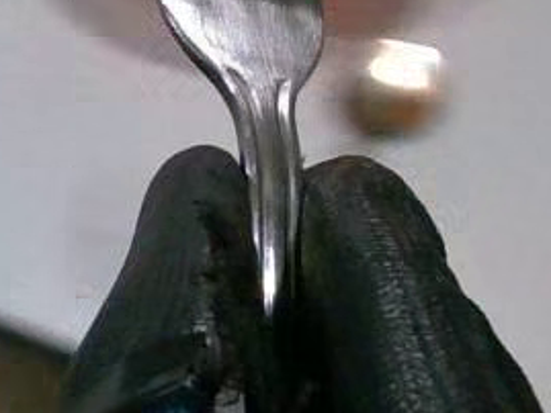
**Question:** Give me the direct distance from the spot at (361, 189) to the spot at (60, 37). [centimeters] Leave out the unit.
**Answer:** 32.9

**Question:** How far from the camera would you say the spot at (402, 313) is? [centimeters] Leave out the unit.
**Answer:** 6.8

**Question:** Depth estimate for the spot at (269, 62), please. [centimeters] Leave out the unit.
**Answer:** 11.3

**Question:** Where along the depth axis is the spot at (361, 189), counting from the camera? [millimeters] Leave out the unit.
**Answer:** 84

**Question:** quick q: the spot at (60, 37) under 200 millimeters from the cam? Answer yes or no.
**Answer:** no

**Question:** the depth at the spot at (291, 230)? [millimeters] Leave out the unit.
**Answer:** 92

